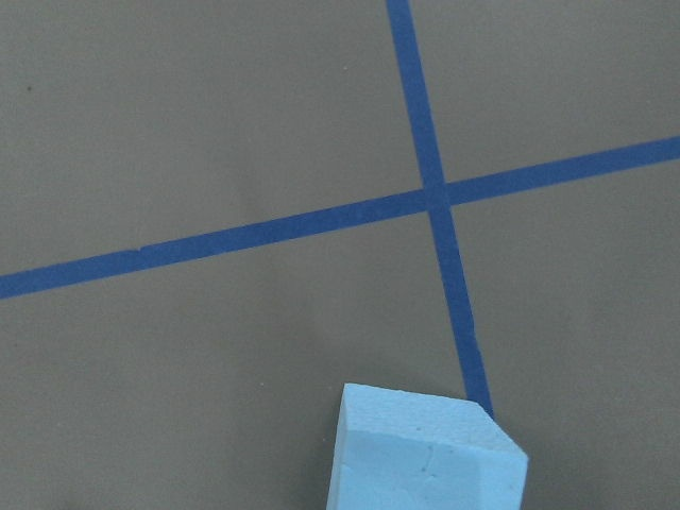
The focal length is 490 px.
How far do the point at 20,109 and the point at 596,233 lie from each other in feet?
0.844

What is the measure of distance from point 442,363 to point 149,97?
173 mm

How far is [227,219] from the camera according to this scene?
21.5 cm

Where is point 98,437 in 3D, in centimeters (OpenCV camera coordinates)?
(-10.5, 7.8, 21.3)

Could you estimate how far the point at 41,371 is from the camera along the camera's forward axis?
213mm

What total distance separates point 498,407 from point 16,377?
0.690 feet

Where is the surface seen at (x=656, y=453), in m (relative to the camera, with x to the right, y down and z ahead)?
(0.140, 0.087, 0.218)

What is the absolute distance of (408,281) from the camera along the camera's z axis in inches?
8.50

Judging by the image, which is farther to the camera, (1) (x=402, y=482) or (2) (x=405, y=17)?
(2) (x=405, y=17)

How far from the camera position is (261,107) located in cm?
21.5

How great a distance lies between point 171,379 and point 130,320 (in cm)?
3.1

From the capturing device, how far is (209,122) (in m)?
0.214

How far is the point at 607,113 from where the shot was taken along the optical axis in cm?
21.7

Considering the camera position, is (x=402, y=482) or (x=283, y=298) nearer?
(x=402, y=482)

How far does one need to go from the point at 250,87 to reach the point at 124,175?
6.6cm

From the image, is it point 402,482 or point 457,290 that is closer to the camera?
point 402,482

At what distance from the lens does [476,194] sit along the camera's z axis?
8.52 inches

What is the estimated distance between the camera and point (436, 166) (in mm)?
216

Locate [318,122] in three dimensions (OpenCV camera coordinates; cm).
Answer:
(-1.0, -5.9, 21.5)

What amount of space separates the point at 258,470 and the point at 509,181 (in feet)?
0.549

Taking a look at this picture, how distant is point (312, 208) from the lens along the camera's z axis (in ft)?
0.706
